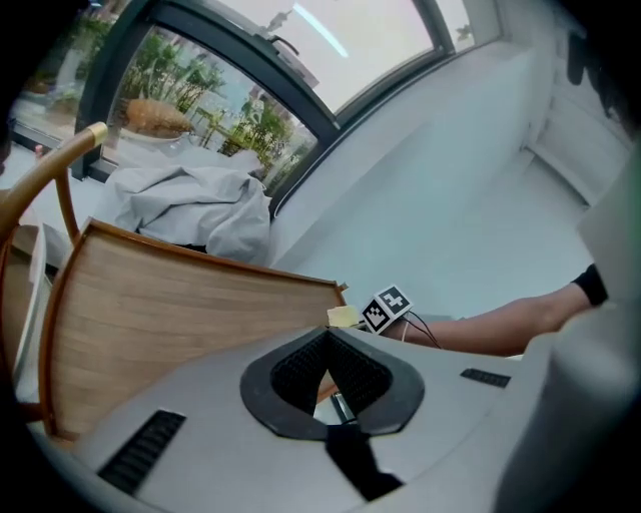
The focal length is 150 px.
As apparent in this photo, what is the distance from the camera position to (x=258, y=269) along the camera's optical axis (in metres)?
0.322

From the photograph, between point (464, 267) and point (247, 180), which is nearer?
point (247, 180)

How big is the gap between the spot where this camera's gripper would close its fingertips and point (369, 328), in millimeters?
239

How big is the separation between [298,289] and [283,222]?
13.17 inches

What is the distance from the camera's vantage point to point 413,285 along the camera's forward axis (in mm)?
1110

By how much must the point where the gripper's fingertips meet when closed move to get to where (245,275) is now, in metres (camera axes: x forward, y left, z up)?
(0.188, 0.171, 0.009)

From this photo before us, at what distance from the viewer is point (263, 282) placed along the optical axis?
1.068 ft

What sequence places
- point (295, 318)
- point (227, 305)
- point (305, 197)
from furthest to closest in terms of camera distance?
point (305, 197), point (295, 318), point (227, 305)

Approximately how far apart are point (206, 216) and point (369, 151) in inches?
21.88

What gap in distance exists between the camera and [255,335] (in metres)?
0.240

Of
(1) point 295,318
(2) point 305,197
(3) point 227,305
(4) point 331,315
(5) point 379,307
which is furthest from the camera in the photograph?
(2) point 305,197

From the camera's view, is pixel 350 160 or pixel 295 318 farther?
pixel 350 160

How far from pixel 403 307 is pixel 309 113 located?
2.258 ft

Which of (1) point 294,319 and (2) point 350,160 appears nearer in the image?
(1) point 294,319

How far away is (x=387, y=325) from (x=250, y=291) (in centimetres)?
27.9

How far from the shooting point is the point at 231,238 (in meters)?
0.408

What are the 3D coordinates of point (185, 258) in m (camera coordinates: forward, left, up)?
(0.210, 0.239, -0.007)

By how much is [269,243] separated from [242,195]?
0.776 ft

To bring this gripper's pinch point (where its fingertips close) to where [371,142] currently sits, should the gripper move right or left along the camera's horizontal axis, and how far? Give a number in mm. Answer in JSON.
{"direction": "right", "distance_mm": 157}

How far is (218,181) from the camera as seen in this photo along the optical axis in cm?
46.0

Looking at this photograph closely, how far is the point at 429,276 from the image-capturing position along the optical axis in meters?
1.041

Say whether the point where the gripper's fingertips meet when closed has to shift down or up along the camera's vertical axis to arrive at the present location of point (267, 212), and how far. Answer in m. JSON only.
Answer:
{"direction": "up", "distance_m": 0.196}

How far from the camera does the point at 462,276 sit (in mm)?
889

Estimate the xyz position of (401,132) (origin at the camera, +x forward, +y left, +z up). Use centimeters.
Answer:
(38.0, -25.2, 39.3)

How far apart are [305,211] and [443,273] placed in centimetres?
111.2

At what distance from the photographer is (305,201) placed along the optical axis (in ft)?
1.864

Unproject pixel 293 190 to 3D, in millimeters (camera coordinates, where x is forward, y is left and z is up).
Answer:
(634, 129, 279)
